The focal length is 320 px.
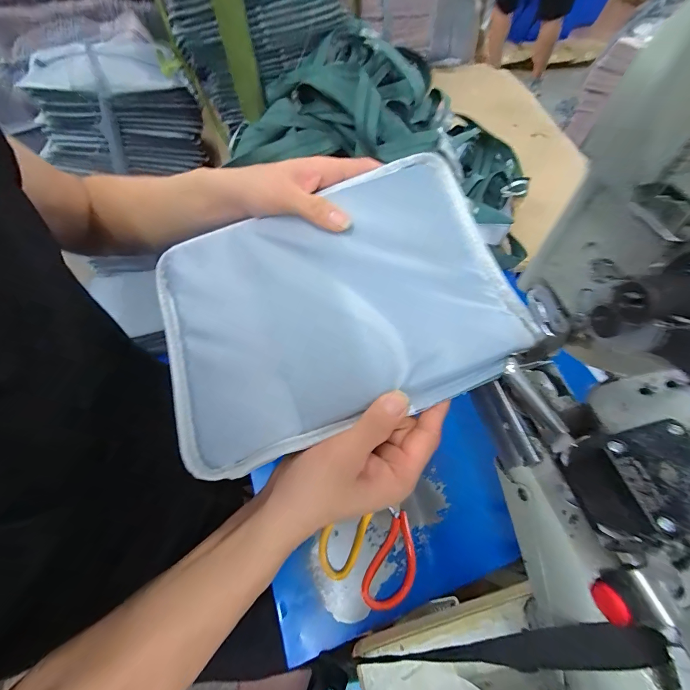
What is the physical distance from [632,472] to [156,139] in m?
0.912

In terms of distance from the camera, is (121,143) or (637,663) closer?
(637,663)

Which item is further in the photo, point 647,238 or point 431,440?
point 431,440

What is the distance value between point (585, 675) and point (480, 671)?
5.26 inches

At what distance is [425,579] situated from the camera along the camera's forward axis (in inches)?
16.10

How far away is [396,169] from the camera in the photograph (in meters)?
0.305

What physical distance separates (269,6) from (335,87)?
0.548 ft

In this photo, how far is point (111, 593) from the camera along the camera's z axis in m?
0.260

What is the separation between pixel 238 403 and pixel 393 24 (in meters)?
1.096

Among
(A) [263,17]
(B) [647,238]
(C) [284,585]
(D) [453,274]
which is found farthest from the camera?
(A) [263,17]

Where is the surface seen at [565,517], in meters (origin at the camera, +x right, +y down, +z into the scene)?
(0.149, 0.117, 0.218)

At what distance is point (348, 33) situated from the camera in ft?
1.815

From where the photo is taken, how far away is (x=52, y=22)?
2.742 feet

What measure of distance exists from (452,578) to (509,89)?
1261 millimetres

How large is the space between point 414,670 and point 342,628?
9.0 cm

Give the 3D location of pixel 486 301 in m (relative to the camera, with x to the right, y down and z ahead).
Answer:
(0.122, -0.037, 0.278)

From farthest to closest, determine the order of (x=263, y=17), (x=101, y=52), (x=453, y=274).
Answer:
(x=101, y=52) → (x=263, y=17) → (x=453, y=274)

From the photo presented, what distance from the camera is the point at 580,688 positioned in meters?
0.207

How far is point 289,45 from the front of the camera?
1.845ft

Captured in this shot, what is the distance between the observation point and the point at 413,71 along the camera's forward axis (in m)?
0.575

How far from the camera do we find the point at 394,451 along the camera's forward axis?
23.9cm

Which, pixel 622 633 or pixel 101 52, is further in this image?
pixel 101 52

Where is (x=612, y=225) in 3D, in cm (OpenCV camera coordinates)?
(12.0, -5.3, 14.4)
